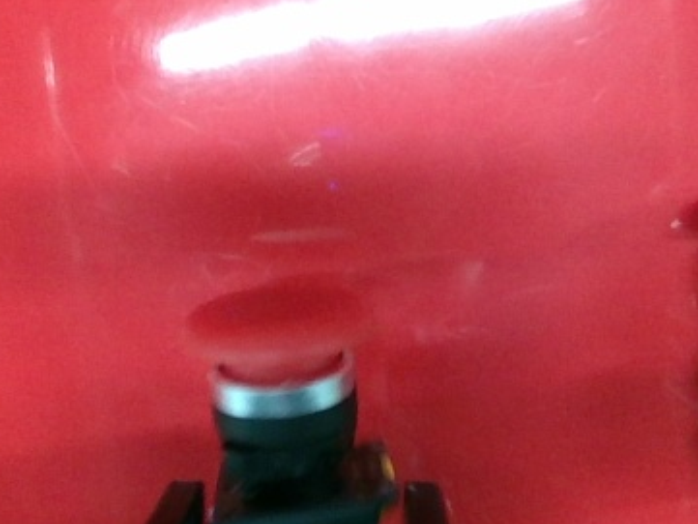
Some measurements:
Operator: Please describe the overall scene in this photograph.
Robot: A glossy red surface with scuffs and a bright reflection fills most of the view. Near the bottom, a red mushroom-shaped cap sits on a silvery ring above a dark body. Small dark parts are visible along the lower edge.
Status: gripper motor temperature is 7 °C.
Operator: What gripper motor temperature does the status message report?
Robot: The status message reports a gripper motor temperature of 7 °C.
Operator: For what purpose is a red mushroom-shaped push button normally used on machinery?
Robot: It is normally used to stop the machine quickly in an emergency.
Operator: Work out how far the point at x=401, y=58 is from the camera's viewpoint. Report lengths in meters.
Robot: 0.178 metres
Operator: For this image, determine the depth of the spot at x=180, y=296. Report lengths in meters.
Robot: 0.190 metres
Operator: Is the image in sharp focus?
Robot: No, the image is noticeably blurry and grainy.
